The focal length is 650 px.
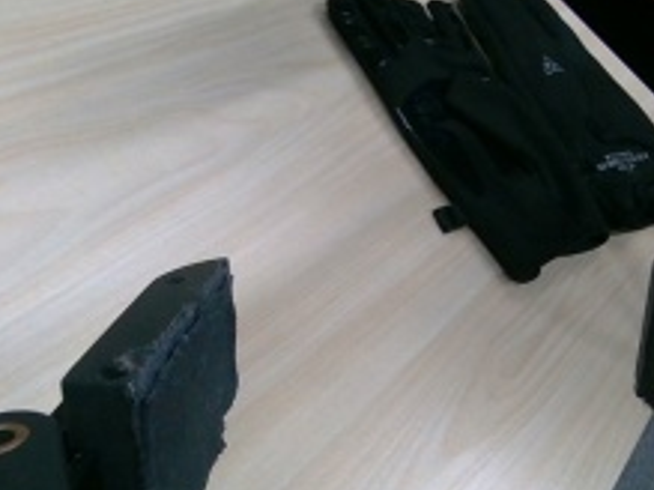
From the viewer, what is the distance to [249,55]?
0.329 m

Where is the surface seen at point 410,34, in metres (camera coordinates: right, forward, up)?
(0.048, 0.363, 0.118)

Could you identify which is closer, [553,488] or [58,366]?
[58,366]

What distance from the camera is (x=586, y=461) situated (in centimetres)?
27.9

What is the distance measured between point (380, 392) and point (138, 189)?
12.7cm

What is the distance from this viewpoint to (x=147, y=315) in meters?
0.077

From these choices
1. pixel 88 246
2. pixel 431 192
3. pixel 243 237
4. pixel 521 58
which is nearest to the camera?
pixel 88 246

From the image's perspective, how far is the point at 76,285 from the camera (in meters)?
0.238

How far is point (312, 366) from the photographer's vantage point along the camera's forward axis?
0.255 meters

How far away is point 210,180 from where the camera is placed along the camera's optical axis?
0.928 feet

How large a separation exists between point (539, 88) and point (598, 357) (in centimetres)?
17.2

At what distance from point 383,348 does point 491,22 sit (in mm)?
244

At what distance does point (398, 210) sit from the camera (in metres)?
0.314

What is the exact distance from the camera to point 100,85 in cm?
28.6

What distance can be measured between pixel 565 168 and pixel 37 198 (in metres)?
0.263

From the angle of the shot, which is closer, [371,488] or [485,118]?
[371,488]

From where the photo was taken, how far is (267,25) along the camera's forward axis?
13.56 inches

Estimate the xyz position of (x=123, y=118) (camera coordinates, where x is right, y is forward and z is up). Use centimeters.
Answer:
(-8.5, 28.2, 5.3)

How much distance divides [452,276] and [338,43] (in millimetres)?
146

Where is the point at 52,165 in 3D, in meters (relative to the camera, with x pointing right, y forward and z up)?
(-0.104, 0.258, 0.030)

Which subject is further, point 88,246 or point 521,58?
point 521,58

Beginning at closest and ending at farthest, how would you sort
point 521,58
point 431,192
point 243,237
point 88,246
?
point 88,246 → point 243,237 → point 431,192 → point 521,58

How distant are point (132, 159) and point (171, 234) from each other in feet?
0.122
